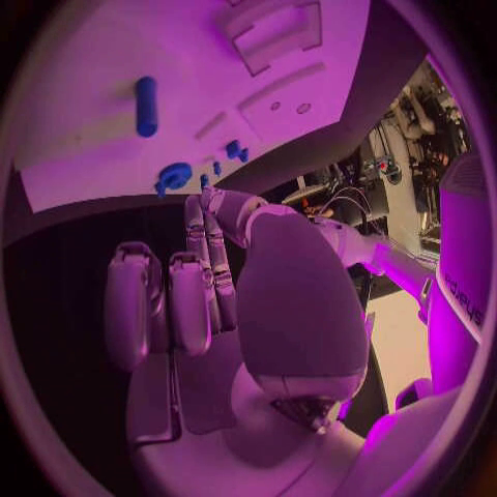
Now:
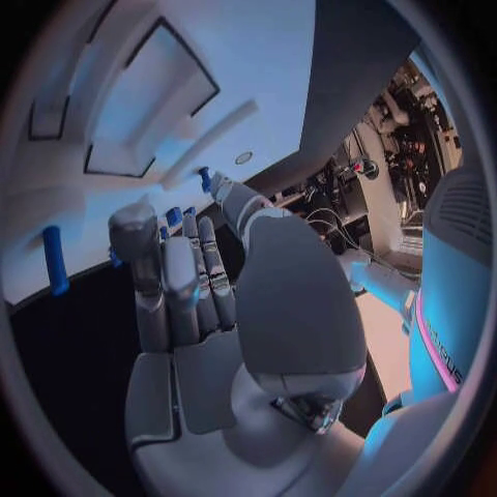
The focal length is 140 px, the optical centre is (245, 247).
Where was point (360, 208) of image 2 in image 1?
[382, 208]
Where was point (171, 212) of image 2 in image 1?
[232, 144]
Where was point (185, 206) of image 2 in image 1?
[243, 145]
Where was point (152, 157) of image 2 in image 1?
[266, 64]
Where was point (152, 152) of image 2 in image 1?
[268, 60]
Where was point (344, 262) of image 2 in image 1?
[366, 244]
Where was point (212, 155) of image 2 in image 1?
[286, 94]
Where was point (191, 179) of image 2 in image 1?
[262, 112]
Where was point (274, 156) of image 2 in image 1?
[321, 120]
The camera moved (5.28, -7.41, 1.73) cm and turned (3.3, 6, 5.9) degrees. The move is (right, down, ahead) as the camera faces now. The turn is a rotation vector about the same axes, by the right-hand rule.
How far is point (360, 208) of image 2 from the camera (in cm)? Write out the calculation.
In image 1: (382, 208)
Lens distortion: too large to triangulate
Depth by eye ≈ 114.6 cm
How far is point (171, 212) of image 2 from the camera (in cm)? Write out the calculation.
In image 1: (232, 144)
Lens distortion: too large to triangulate
Depth by eye ≈ 18.1 cm
